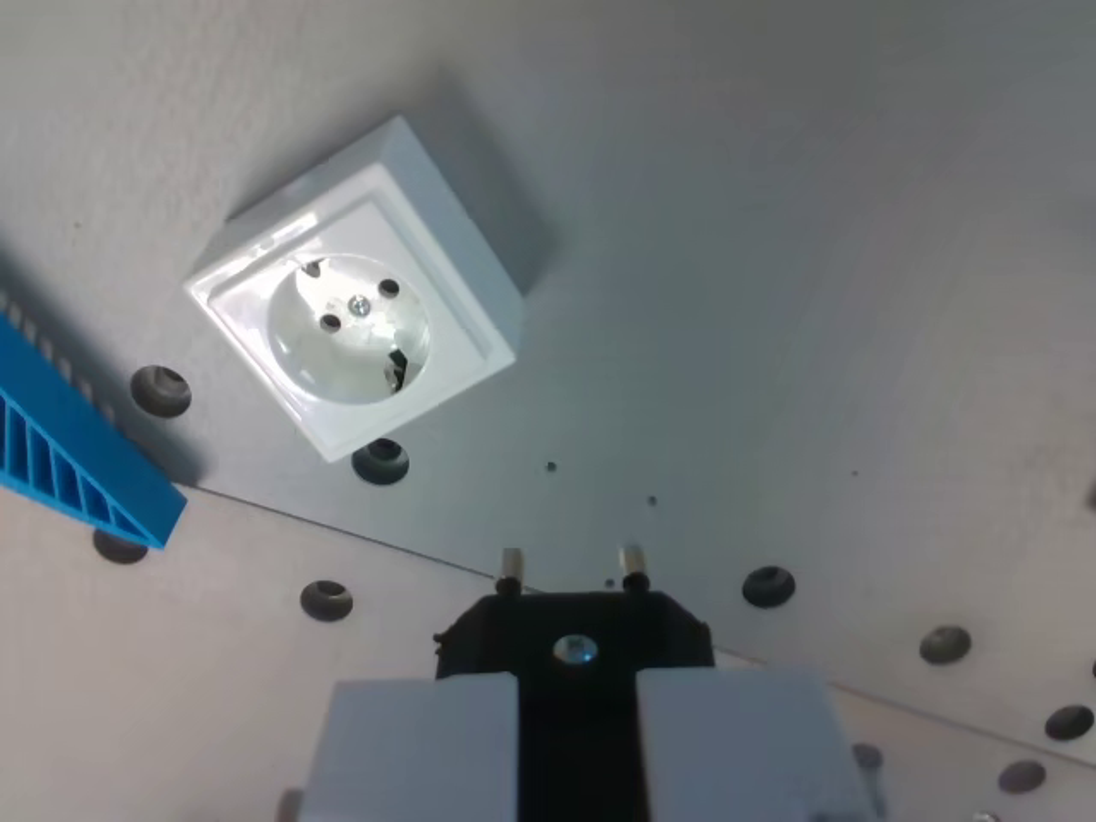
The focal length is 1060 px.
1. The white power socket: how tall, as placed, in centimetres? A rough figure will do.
about 5 cm
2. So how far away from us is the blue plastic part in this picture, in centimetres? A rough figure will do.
about 30 cm
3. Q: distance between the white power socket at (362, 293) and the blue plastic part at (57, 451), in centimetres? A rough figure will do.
about 10 cm
